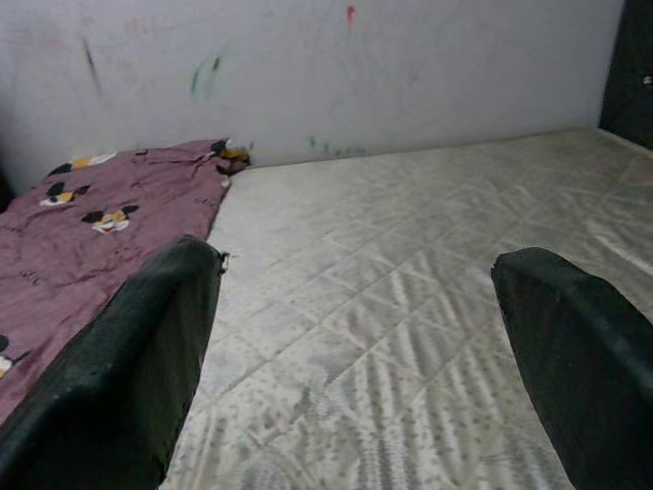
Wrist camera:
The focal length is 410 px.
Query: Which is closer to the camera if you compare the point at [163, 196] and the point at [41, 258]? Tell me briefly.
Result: The point at [41, 258], it seems.
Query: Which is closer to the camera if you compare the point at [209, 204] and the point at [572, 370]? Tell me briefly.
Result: The point at [572, 370], it seems.
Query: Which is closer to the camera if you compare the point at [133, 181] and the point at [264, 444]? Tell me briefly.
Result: The point at [264, 444], it seems.
